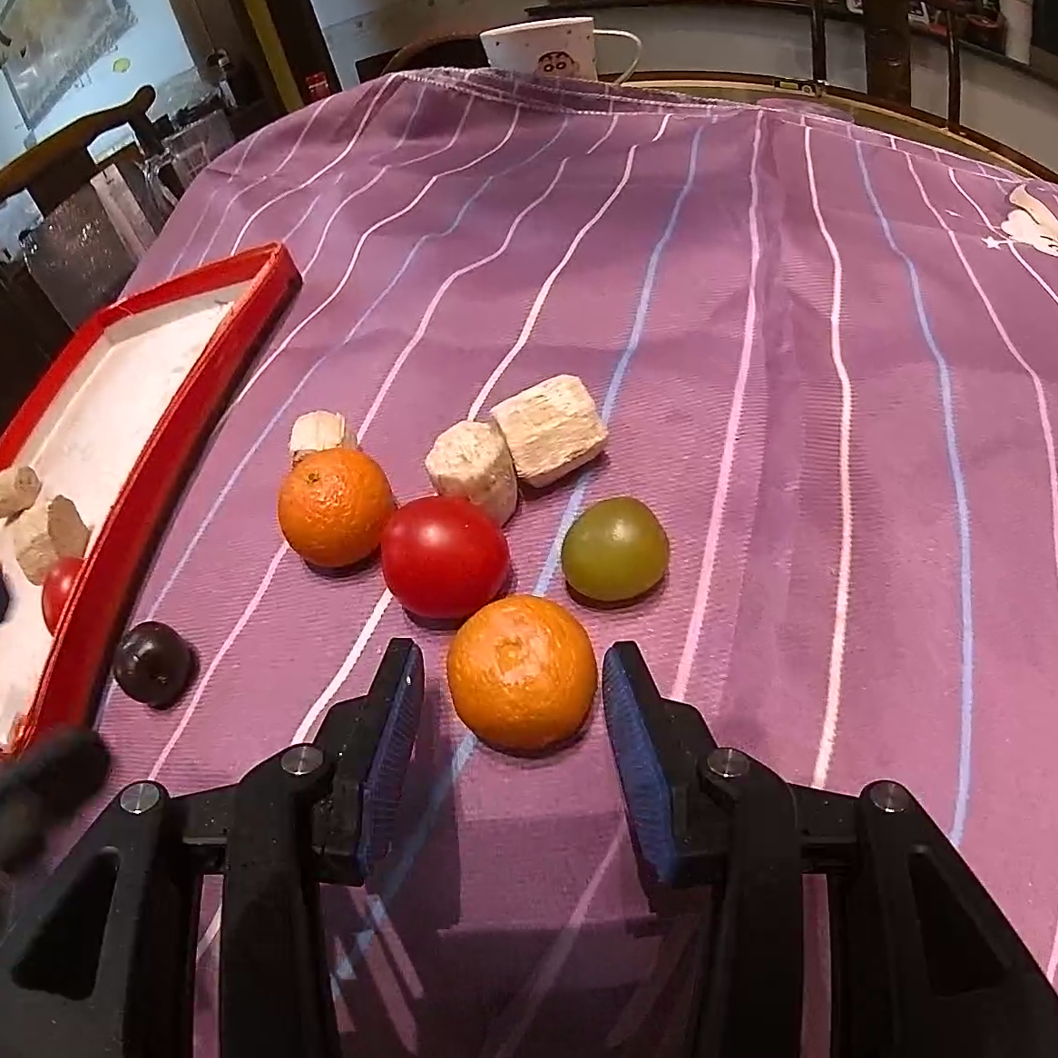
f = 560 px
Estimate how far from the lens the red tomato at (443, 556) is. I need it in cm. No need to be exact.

~13 cm

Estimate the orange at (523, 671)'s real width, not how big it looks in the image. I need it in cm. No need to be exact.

~3 cm

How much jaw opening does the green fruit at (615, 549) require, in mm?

~27 mm

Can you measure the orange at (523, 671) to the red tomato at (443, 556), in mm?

~37 mm

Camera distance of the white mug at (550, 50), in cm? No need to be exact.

~35 cm

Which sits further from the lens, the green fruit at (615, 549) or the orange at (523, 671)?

the green fruit

